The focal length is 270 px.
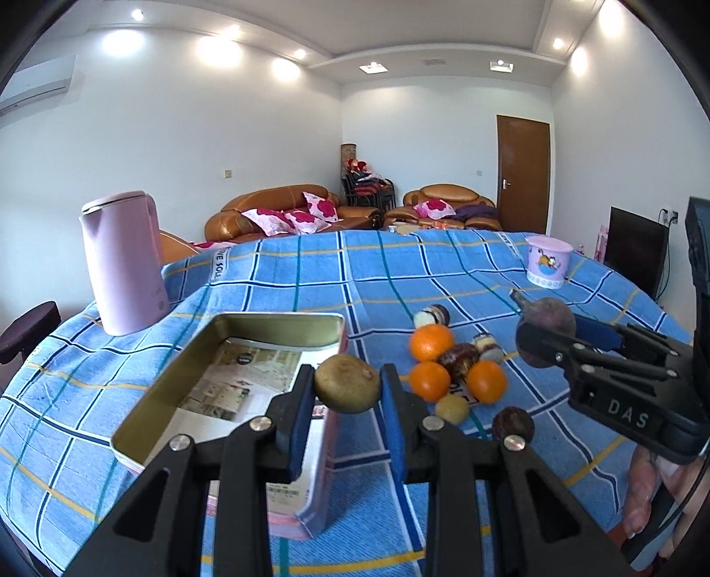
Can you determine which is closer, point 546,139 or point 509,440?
point 509,440

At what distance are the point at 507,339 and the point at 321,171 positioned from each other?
4.117 meters

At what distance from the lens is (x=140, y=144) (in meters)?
1.463

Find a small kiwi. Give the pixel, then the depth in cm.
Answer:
[451,408], 18.7 cm

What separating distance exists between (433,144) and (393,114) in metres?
0.852

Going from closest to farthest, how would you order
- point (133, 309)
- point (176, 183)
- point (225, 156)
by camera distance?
1. point (133, 309)
2. point (176, 183)
3. point (225, 156)

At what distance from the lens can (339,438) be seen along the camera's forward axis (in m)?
0.190

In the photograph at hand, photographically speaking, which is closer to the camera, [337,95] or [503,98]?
[503,98]

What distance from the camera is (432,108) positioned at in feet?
10.928

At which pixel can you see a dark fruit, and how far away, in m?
(513, 423), 0.159 m

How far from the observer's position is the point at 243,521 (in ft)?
0.135

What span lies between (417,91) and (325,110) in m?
1.551

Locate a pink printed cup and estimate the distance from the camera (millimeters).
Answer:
(546, 262), 402 millimeters

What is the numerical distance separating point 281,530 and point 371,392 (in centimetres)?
9.8

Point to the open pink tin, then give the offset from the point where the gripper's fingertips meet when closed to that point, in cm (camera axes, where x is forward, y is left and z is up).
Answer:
(231, 329), offset (16.4, 13.5, 0.6)

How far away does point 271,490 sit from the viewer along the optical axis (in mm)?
147

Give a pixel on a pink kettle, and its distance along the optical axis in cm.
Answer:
(122, 266), 29.9 cm

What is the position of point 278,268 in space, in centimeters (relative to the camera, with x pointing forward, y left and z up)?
(46.3, 12.0, 6.2)

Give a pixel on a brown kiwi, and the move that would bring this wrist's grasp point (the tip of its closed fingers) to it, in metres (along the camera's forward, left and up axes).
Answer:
(347, 382), offset (-0.027, 0.000, 0.004)

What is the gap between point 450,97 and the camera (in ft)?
10.280

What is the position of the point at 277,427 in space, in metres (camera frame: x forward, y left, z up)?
(0.077, 0.022, -0.038)

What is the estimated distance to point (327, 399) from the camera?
10.4 centimetres

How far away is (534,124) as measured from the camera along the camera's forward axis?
2716mm
